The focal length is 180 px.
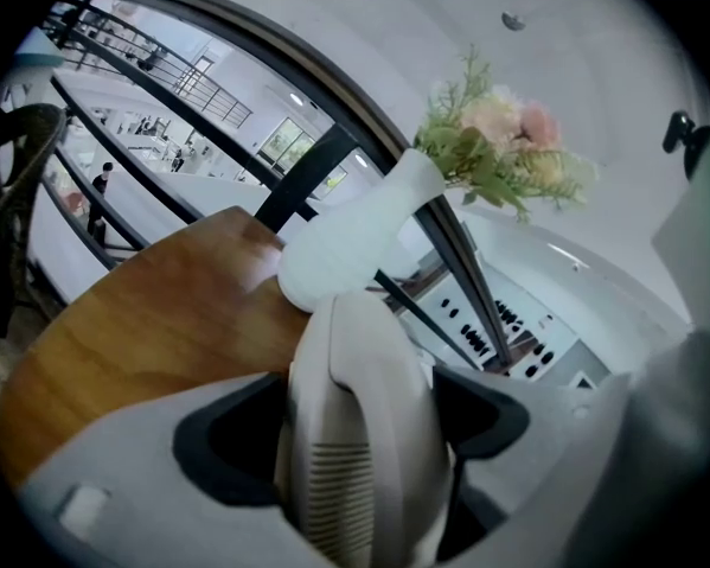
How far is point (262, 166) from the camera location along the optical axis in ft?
0.920

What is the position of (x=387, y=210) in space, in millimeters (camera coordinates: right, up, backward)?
(31, 70, -162)

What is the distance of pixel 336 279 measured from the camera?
17.1 cm

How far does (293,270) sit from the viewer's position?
17.1 cm

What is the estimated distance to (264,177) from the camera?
0.295 m

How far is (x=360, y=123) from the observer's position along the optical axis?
26.8 centimetres

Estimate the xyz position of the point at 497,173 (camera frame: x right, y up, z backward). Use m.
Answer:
(0.119, 0.092, -0.113)

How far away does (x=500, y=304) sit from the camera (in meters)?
3.294

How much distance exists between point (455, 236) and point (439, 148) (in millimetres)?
343

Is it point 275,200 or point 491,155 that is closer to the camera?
point 491,155

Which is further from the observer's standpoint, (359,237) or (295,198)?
(295,198)

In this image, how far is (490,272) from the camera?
3.878 metres

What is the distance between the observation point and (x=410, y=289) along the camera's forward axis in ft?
8.410

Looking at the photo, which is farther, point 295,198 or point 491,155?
point 295,198

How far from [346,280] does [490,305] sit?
2.241 feet

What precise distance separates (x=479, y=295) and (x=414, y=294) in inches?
82.25

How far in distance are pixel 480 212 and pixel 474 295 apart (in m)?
2.610

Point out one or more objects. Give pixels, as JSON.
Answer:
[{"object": "cream handset", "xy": [364, 445]}]
